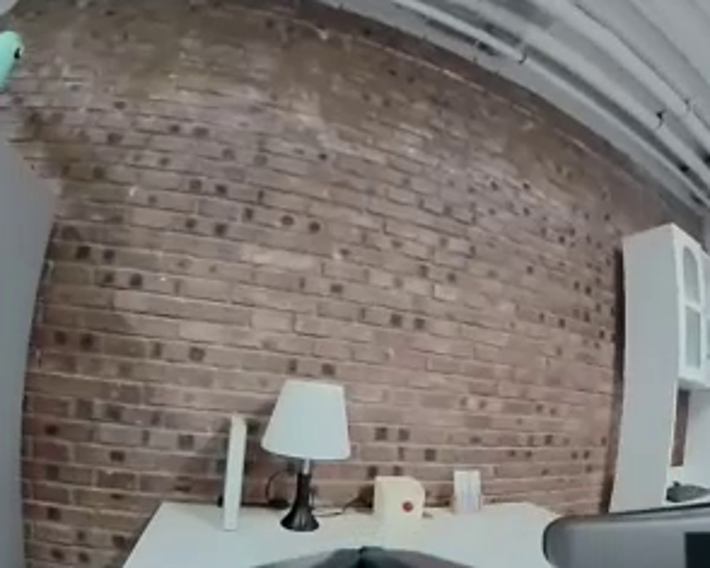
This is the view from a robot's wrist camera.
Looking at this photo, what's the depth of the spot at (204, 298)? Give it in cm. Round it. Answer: Roughly 91 centimetres from the viewpoint.
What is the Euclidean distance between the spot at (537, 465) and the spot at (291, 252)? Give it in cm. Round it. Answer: 113 centimetres or so.
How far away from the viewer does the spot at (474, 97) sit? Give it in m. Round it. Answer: Maybe 1.43 metres.
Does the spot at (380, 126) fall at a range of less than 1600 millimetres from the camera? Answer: Yep
